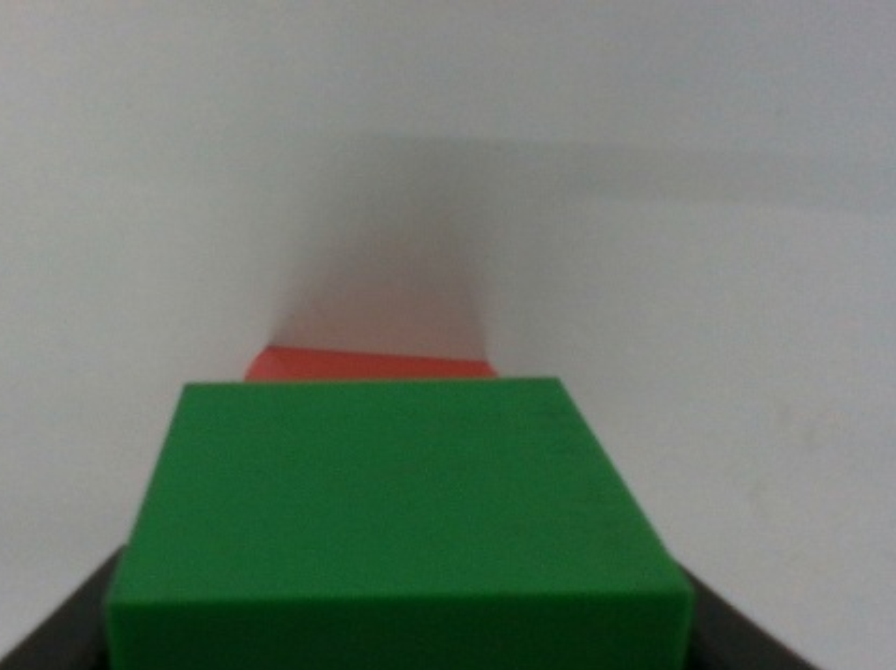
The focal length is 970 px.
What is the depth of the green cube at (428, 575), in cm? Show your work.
Real span ~ 5.2 cm
Opposite edges: (114, 575), (682, 575)
Apparent span = 682 - 114 = 568 px
Depth = focal length * real span / apparent span = 970 * 5.2 / 568 = 8.9 cm
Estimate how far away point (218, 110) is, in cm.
20.4
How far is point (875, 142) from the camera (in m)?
0.21
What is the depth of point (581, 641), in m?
0.09
